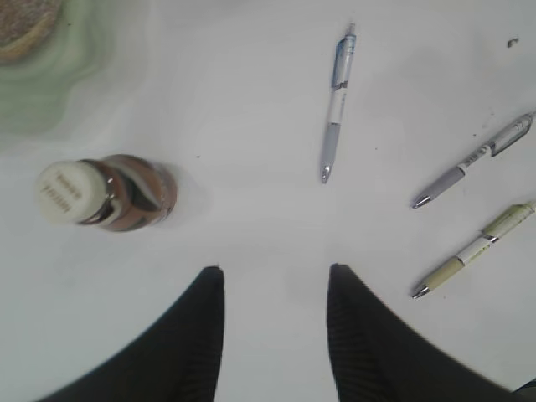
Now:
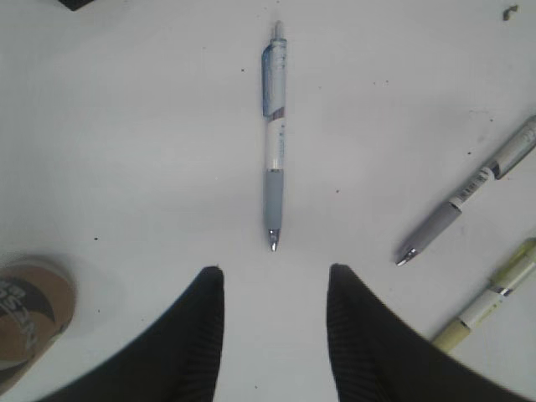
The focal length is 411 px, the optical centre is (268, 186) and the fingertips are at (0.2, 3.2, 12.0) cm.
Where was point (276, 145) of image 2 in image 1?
[338, 107]
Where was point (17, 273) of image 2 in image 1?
[140, 167]
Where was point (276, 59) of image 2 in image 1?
[347, 48]
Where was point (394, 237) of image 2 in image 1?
[413, 188]
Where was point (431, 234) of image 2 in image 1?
[442, 187]
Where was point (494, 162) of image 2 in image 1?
[492, 142]
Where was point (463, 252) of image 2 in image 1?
[464, 206]
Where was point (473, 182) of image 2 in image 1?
[476, 154]
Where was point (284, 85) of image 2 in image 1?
[350, 66]
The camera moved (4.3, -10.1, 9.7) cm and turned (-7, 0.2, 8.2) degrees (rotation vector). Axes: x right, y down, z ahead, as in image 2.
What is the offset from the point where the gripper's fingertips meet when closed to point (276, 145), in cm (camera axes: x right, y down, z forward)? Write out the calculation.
Match in image 1: (338, 107)
Lens distortion: small
Corrected for the turn = (338, 107) rotated by (7, -0.2, -8.2) degrees = (323, 44)
Shift in y = 44 - 145 = -101 px
Pixels from centre = 44 - 186 = -142 px
Depth = (focal length * move down - pixels from centre * move ahead) / shift = (411 * (-10.1) - (-142) * 9.7) / (-101) = (-4151.1 - (-1377.4)) / (-101) = -2773.7 / (-101) = 27.5 cm
Right of the camera = (x - centre x) * depth / focal length = (276 - 268) * 27.5 / 411 = 0.5 cm
Down from the camera = (y - centre y) * depth / focal length = (145 - 186) * 27.5 / 411 = -2.7 cm
From the fingertips = (right, down, depth) - fingertips = (0.5, -2.7, 27.5) - (0.2, 3.2, 12.0) = (0.3, -5.9, 15.5) cm
Would the fingertips close on that exact spot? no
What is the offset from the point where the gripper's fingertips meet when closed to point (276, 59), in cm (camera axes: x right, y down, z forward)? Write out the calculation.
Match in image 1: (347, 48)
Lens distortion: small
Corrected for the turn = (347, 48) rotated by (7, -0.2, -8.2) degrees = (324, -21)
Shift in y = -21 - 59 = -80 px
Pixels from centre = -21 - 186 = -207 px
Depth = (focal length * move down - pixels from centre * move ahead) / shift = (411 * (-10.1) - (-207) * 9.7) / (-80) = (-4151.1 - (-2007.9)) / (-80) = -2143.2 / (-80) = 26.8 cm
Right of the camera = (x - centre x) * depth / focal length = (276 - 268) * 26.8 / 411 = 0.5 cm
Down from the camera = (y - centre y) * depth / focal length = (59 - 186) * 26.8 / 411 = -8.3 cm
From the fingertips = (right, down, depth) - fingertips = (0.5, -8.3, 26.8) - (0.2, 3.2, 12.0) = (0.3, -11.5, 14.8) cm
Would the fingertips close on that exact spot? no
